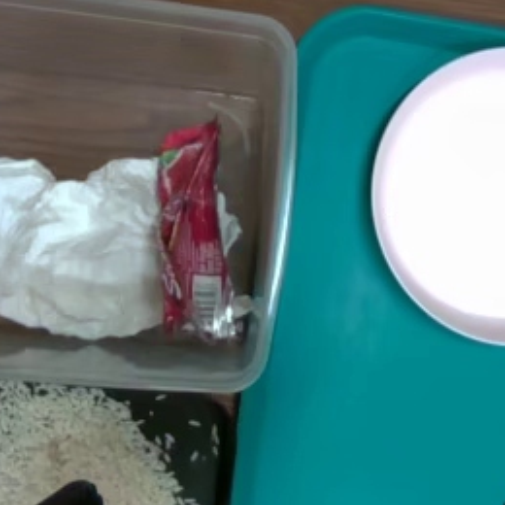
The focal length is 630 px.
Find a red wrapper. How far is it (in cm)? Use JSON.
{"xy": [199, 311], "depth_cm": 35.9}
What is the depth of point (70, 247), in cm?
35.9
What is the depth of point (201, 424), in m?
0.399
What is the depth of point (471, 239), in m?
0.411
